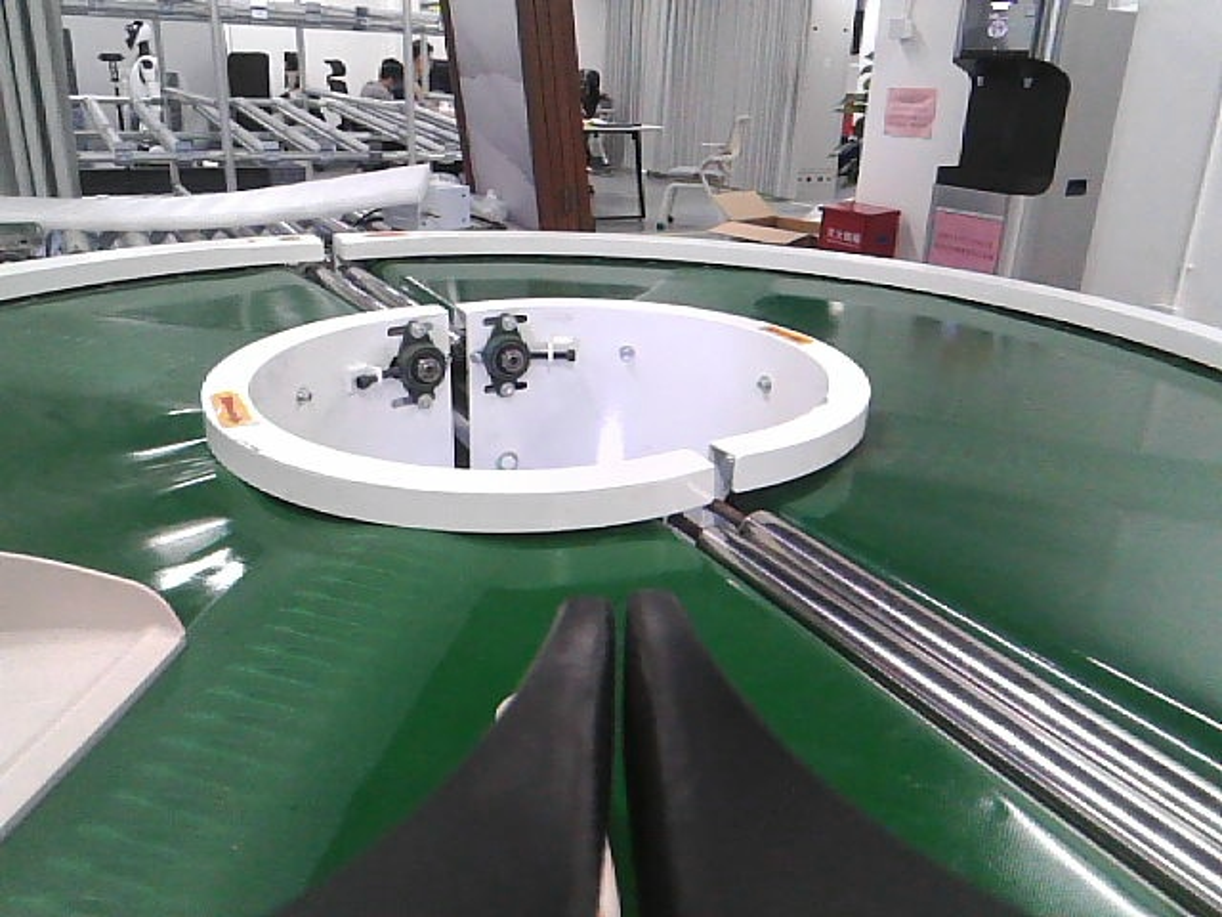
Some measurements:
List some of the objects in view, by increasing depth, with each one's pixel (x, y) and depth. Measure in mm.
metal rail: [1161, 818]; 440 mm
white ring-shaped frame: [252, 438]; 735 mm
black valve fitting: [505, 356]; 1176 mm
white curved panel: [54, 274]; 1299 mm

